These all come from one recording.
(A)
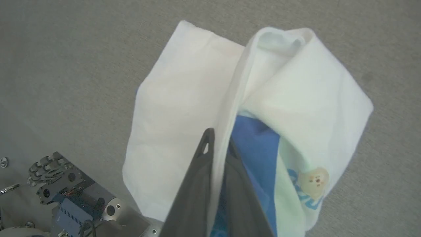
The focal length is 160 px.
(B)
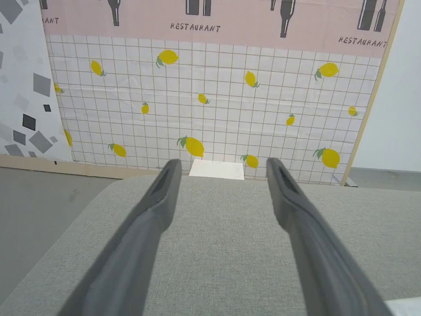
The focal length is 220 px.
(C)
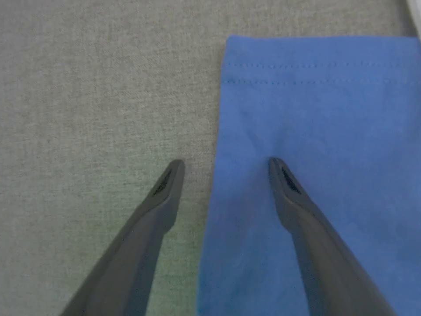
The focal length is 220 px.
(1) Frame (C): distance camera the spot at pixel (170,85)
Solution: 12.3 cm.
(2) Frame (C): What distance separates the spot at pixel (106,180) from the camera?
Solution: It's 13.2 cm away.
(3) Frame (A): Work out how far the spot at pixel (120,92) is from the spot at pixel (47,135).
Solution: roughly 13.3 cm
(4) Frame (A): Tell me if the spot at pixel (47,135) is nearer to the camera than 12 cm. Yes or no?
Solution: No.
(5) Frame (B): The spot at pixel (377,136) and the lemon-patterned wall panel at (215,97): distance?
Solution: About 86.2 cm apart.
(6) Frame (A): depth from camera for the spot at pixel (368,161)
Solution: 16.2 cm or so.
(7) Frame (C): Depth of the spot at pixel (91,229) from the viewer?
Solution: 13.5 cm from the camera.
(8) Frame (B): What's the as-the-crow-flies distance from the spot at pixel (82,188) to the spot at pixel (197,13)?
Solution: roughly 90.9 cm
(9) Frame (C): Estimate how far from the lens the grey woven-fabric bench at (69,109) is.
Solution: It's roughly 13.4 cm from the lens.
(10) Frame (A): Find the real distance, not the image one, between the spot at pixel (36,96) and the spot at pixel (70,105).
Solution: Roughly 6.4 cm.
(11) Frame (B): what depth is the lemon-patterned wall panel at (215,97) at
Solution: Roughly 85.1 cm from the viewpoint.
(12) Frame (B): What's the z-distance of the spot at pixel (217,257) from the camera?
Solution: The camera is 27.5 cm from the spot at pixel (217,257).
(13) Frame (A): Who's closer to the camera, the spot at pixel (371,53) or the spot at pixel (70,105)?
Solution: The spot at pixel (371,53).
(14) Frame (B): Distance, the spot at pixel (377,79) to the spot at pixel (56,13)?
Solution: Somewhere around 121.7 cm.
